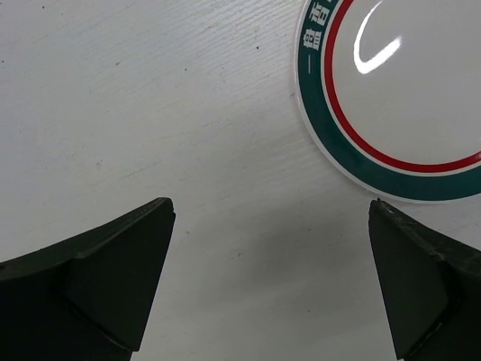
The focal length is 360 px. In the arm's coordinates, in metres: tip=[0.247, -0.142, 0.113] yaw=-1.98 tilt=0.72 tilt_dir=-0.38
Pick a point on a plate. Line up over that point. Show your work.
Plate: at (435, 58)
Where the gripper would land: (279, 168)
Gap right in the picture ~ 0.101 m
Gap up in the picture ~ 0.073 m
Picture right, in the arm's axes = (cos(yaw), sin(yaw)) = (cos(-1.98), sin(-1.98)) = (-0.398, -0.917)
Picture up, in the arm's axes = (-sin(yaw), cos(yaw)) = (0.917, -0.398)
Move = gap right * picture right + gap up * picture up = 0.101 * (-0.398, -0.917) + 0.073 * (0.917, -0.398) = (0.027, -0.122) m
Target = tip + move = (0.247, -0.142) + (0.027, -0.122) = (0.274, -0.264) m
Distance to move = sqrt(0.027**2 + (-0.122)**2) = 0.125 m
Lined up already (within 0.02 m)? 0.125 >= 0.02, so no
